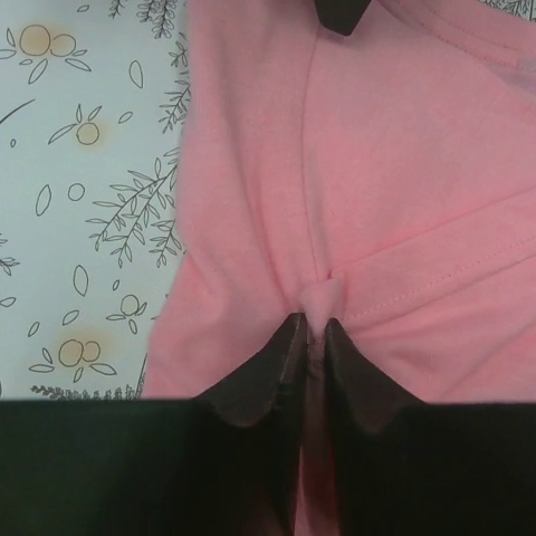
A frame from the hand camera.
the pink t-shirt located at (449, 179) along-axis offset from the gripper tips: 0.052 m
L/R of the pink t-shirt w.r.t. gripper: right
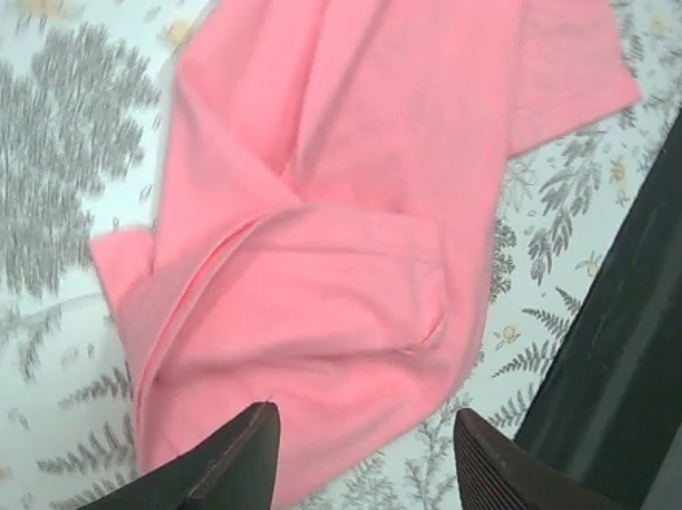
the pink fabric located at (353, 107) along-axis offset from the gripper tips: 0.210 m
